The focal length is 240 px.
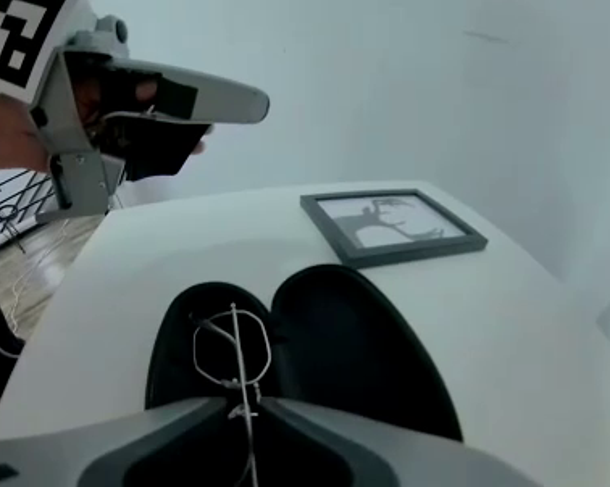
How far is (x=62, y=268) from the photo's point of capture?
3.947ft

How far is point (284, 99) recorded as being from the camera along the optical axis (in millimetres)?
672

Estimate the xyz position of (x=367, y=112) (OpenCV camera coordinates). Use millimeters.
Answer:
(158, -316, 579)

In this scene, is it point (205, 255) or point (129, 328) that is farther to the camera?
point (205, 255)

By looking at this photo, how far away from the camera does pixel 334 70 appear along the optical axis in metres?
0.568

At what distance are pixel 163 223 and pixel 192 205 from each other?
0.194 feet

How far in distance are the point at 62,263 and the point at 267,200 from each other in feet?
6.365

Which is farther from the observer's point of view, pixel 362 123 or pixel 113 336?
pixel 362 123

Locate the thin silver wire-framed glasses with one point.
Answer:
(234, 350)

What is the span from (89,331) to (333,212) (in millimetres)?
307

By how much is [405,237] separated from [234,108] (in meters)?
0.234

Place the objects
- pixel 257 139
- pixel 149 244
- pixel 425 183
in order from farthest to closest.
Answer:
pixel 257 139 > pixel 425 183 > pixel 149 244

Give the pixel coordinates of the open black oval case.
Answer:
(363,334)

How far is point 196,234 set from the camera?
0.924 feet

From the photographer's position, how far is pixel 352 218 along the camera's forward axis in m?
0.321

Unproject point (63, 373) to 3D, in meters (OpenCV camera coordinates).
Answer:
(-0.180, 0.097, 0.110)

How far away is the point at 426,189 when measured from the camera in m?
0.474

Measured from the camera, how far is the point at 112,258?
0.753 feet

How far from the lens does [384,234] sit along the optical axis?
29.8 cm
